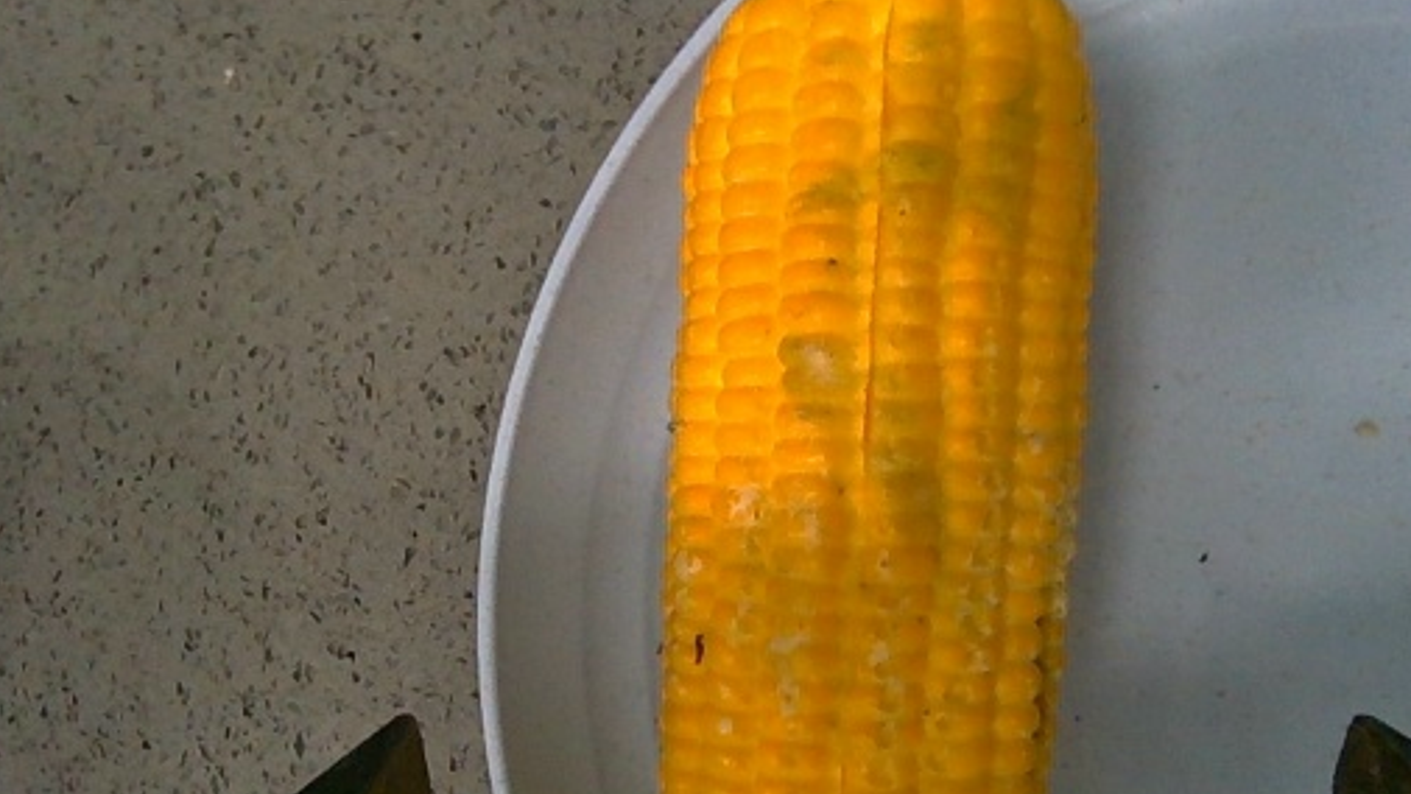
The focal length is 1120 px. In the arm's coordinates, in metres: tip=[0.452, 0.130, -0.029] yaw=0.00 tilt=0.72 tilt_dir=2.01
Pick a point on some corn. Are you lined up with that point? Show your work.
Corn: at (881, 367)
Spot straight below the gripper: (897, 728)
Error right in the image ≈ -0.001 m
Error up in the image ≈ 0.038 m
Image right, in the arm's axes = (cos(yaw), sin(yaw)) = (cos(0.00), sin(0.00)) = (1.000, 0.000)
Image up, in the arm's axes = (-sin(yaw), cos(yaw)) = (0.000, 1.000)
Move = error right × image right + error up × image up = -0.001 × (1.000, 0.000) + 0.038 × (0.000, 1.000) = (-0.001, 0.038) m
Goal = tip + move = (0.452, 0.130) + (-0.001, 0.038) = (0.451, 0.168) m
Length of the move = √((-0.001)² + 0.038²) = 0.038 m
Lined up (within 0.02 m)? 0.038 ≥ 0.02, so no
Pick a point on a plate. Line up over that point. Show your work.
Plate: at (1370, 493)
Spot straight below the gripper: (897, 728)
Error right in the image ≈ 0.052 m
Error up in the image ≈ 0.028 m
Image right, in the arm's axes = (cos(yaw), sin(yaw)) = (cos(0.00), sin(0.00)) = (1.000, 0.000)
Image up, in the arm's axes = (-sin(yaw), cos(yaw)) = (0.000, 1.000)
Move = error right × image right + error up × image up = 0.052 × (1.000, 0.000) + 0.028 × (0.000, 1.000) = (0.052, 0.028) m
Goal = tip + move = (0.452, 0.130) + (0.052, 0.028) = (0.504, 0.158) m
Length of the move = √(0.052² + 0.028²) = 0.059 m
Already lined up (within 0.02 m)? 0.059 ≥ 0.02, so no
